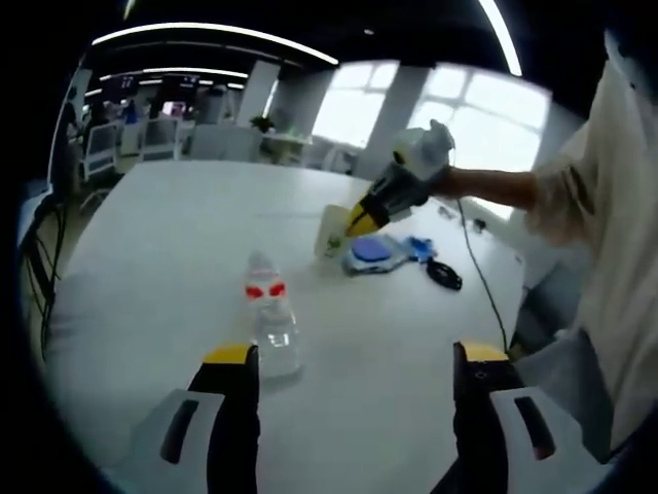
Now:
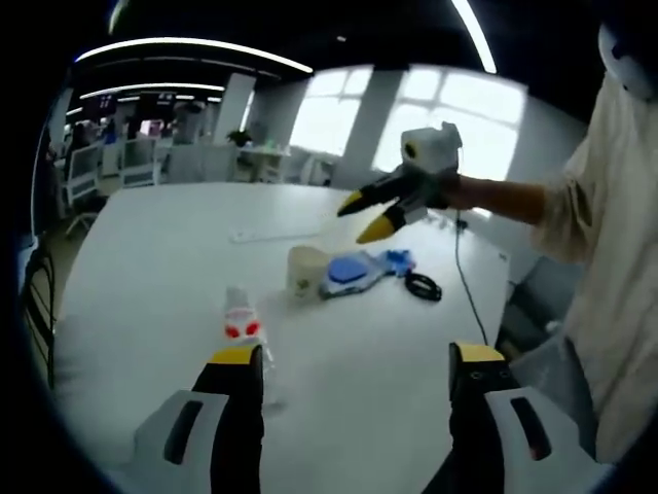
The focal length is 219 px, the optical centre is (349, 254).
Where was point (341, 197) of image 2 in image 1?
[363, 185]
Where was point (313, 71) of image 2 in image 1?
[338, 63]
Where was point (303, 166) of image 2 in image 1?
[325, 155]
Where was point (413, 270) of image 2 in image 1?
[435, 258]
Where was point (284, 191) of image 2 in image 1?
[306, 175]
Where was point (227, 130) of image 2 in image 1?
[250, 115]
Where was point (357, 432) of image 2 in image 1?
[377, 411]
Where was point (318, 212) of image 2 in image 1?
[340, 197]
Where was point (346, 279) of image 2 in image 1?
[371, 259]
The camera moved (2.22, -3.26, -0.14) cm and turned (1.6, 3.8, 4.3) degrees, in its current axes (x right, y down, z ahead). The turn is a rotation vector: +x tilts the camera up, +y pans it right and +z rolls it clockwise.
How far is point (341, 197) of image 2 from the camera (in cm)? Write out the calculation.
Same point in image 1: (363, 185)
Lens distortion: small
With the camera's turn undone = (363, 185) rotated by (-1.6, -3.8, -4.3) degrees = (343, 191)
Parallax in y = 191 - 197 = -6 px, too small to triangulate
Estimated depth: about 124.2 cm
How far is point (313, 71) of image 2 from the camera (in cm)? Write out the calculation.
Same point in image 1: (338, 63)
Lens distortion: too large to triangulate
Estimated depth: about 340.6 cm
